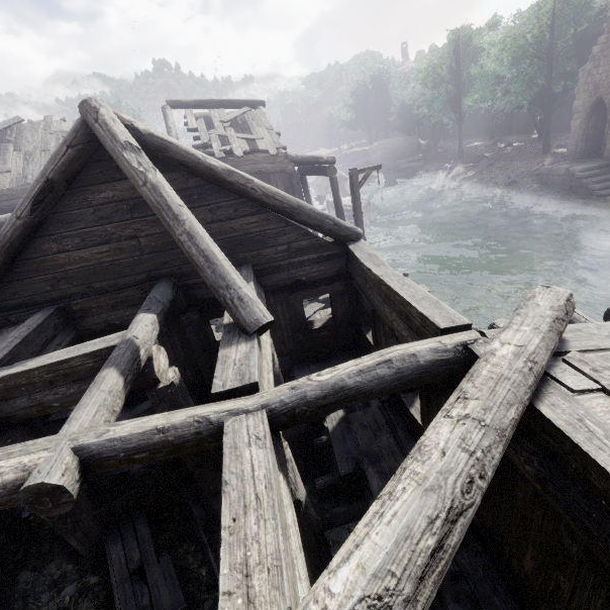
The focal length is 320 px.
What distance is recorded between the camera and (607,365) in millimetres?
2801

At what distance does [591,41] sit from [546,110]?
464 cm

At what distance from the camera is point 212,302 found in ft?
24.5

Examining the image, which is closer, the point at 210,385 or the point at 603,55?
the point at 210,385

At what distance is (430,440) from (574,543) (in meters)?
1.91

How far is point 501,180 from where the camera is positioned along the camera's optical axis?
27.9m

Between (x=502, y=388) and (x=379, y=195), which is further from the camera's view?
(x=379, y=195)

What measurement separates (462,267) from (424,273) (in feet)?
6.39

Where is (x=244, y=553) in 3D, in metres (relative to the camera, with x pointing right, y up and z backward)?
(-0.37, -1.52, -1.96)

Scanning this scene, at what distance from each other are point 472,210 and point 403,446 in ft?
80.0

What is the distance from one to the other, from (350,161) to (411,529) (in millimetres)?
61296

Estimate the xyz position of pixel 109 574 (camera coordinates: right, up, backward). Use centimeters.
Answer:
(-360, -497, -596)

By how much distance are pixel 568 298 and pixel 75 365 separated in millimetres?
6006

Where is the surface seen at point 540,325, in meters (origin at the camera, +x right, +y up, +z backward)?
(2.04, -0.18, -2.77)

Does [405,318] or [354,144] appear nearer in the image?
[405,318]

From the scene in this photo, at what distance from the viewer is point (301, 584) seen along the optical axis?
2133mm

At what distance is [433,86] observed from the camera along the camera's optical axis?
35.3 m

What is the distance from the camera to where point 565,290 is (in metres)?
3.19

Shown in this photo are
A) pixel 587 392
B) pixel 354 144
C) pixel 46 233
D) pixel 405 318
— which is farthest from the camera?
pixel 354 144

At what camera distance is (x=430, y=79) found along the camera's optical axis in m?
35.3

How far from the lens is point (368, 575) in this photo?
143 centimetres

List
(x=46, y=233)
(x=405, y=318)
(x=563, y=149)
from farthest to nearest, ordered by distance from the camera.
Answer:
(x=563, y=149) > (x=46, y=233) > (x=405, y=318)

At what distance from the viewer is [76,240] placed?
6.34m
